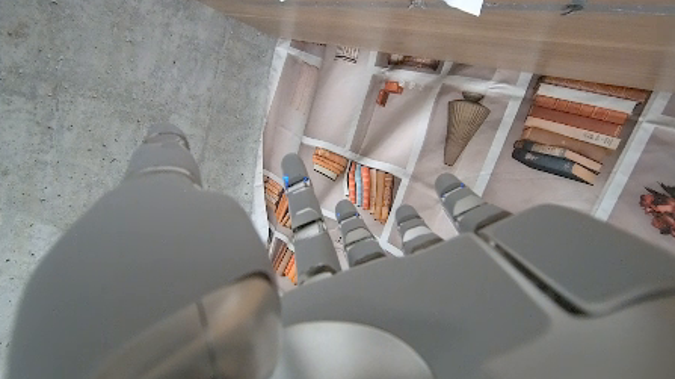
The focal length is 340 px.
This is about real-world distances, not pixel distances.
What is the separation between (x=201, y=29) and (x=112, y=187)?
0.44 metres

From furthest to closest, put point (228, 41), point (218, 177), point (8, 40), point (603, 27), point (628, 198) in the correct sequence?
point (218, 177)
point (228, 41)
point (8, 40)
point (628, 198)
point (603, 27)

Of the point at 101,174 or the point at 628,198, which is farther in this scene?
the point at 101,174

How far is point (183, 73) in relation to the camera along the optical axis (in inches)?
33.26

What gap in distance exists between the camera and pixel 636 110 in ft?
1.67

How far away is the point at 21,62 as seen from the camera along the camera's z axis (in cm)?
60.3

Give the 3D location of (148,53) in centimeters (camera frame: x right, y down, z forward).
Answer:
(-45.8, -30.3, 76.8)

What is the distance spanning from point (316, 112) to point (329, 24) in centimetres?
29.0

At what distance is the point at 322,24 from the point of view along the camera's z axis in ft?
2.22

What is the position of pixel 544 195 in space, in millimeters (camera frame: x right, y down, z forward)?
(337, 8, 582)

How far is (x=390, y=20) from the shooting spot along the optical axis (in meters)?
0.52

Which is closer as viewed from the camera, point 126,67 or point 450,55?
point 450,55

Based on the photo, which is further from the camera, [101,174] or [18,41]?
[101,174]

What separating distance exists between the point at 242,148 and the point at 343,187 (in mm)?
395

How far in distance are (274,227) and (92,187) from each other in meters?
0.49

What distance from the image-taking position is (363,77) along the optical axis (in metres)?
0.82

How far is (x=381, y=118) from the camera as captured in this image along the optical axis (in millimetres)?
796

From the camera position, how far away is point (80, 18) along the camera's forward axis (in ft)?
2.13

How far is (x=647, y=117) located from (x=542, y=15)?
270 millimetres

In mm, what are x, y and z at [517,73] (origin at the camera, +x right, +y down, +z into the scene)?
(311, -188, 607)

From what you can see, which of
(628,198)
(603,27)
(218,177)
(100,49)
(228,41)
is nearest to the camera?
(603,27)

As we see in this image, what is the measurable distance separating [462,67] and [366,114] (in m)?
0.24

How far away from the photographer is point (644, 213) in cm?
50.4
